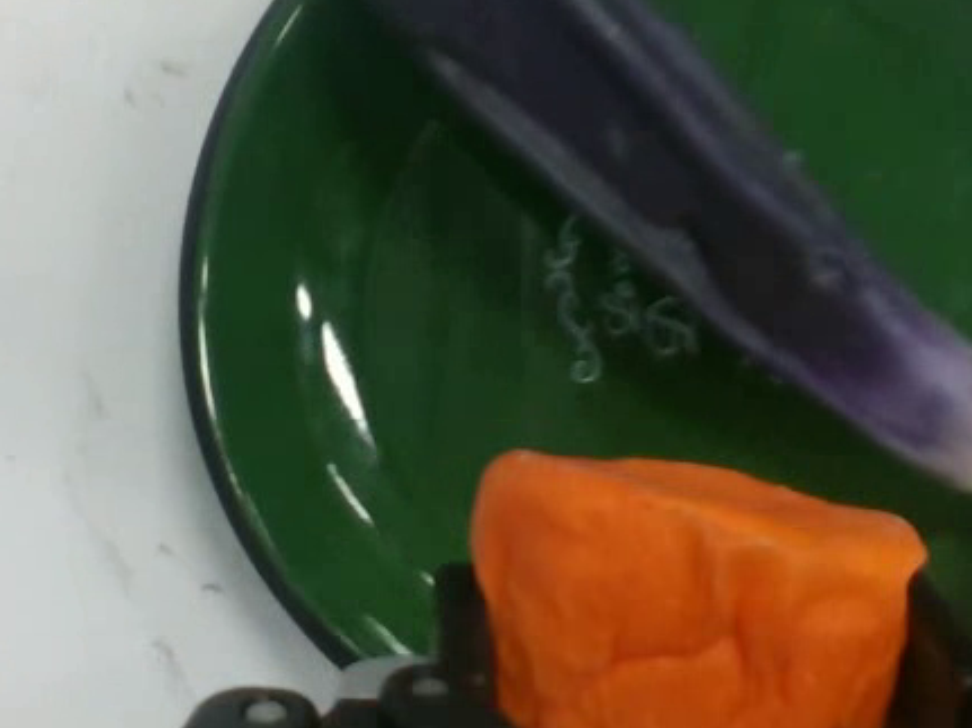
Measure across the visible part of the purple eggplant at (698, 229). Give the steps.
Actual size ≈ 3.9 cm
Opposite edges: (654, 276), (781, 144)
Size in pixels = √((781 − 654)² + (276 − 144)²) = 183 px
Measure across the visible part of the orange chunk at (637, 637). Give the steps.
Actual size ≈ 4.8 cm
Opposite edges: (486, 599), (887, 700)
Size in pixels = √((887 − 486)² + (700 − 599)²) = 414 px
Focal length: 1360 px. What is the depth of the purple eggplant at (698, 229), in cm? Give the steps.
Depth = focal length × actual size / size in pixels = 1360 × 3.9 / 183 = 29.0 cm
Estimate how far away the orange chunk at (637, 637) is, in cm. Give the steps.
Depth = focal length × actual size / size in pixels = 1360 × 4.8 / 414 = 15.8 cm
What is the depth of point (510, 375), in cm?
32.4
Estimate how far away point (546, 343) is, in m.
0.323
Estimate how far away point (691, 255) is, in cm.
28.4
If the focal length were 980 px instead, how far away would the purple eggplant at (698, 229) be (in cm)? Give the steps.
Depth = focal length × actual size / size in pixels = 980 × 3.9 / 183 = 20.9 cm
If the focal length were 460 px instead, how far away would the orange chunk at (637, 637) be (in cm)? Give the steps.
Depth = focal length × actual size / size in pixels = 460 × 4.8 / 414 = 5.3 cm
